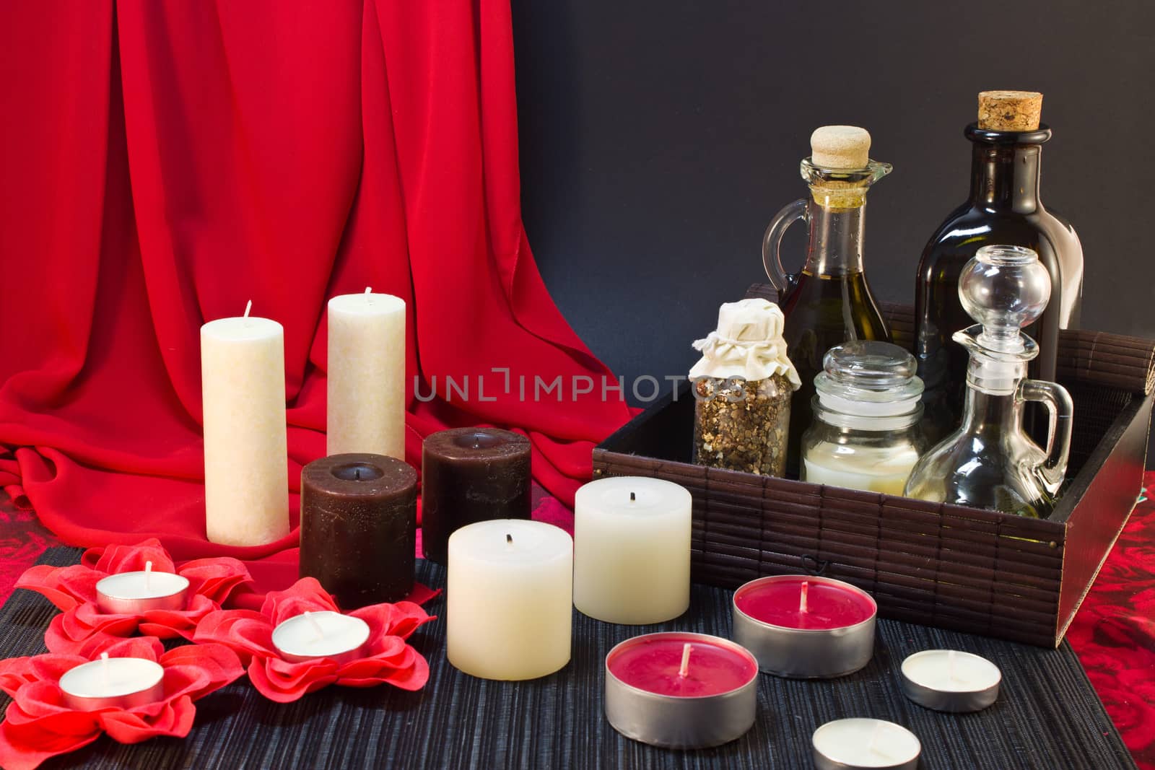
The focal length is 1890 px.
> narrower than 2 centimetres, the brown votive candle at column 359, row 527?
no
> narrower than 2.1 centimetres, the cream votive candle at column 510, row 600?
no
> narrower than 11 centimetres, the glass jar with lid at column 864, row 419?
yes
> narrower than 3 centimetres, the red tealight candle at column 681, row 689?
no
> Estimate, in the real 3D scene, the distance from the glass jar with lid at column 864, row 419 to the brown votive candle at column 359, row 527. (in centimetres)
22.9 centimetres
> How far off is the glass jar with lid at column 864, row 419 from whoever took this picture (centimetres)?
84.7 centimetres
